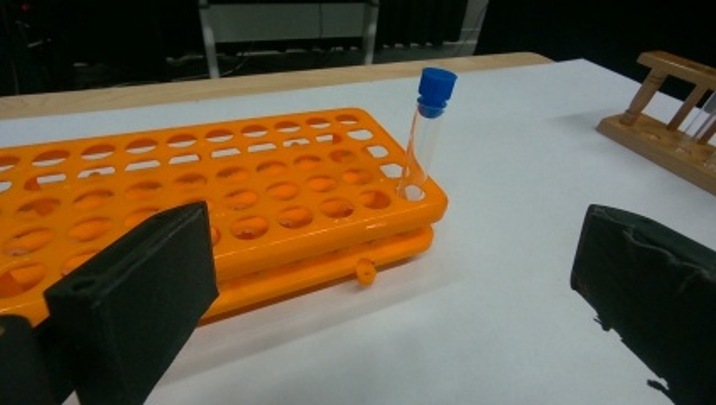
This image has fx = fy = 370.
Q: Toward the blue cap located at 438,80 in the image: is the orange rack located at 291,174 moved up or down?
A: up
Q: one word, left or right: which side of the orange rack located at 291,174 is the blue cap located at 438,80 on in the picture?
A: right
Q: If the orange rack located at 291,174 stays put, which way does the wooden stand located at 654,139 go to reach it, right or left?
A: left
Q: In camera depth, does carrying the wooden stand located at 654,139 to the blue cap located at 438,80 take it farther from the lens or closer to the lens?
A: closer
Q: Against the orange rack located at 291,174, is the wooden stand located at 654,139 farther from or nearer to the camera? Reply farther or closer.
A: farther
Q: Is the blue cap located at 438,80 too wide to go between the gripper's fingers at their full opening of 1 inch? Answer yes or no.
A: no
